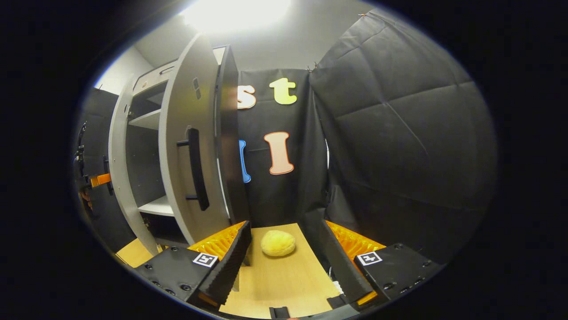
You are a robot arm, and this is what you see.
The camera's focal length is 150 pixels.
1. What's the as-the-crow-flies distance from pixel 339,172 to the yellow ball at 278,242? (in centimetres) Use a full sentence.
Pixel 339,172 and the yellow ball at 278,242 sit about 57.4 cm from each other.
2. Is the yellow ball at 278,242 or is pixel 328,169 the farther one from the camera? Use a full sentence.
From the camera's viewpoint, the farther of the yellow ball at 278,242 and pixel 328,169 is pixel 328,169.
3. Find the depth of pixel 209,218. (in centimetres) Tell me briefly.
Measured from the camera, pixel 209,218 is 26.0 cm away.
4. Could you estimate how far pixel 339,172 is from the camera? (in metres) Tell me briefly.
The range from the camera to pixel 339,172 is 0.831 m.
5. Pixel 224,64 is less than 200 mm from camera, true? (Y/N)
N.
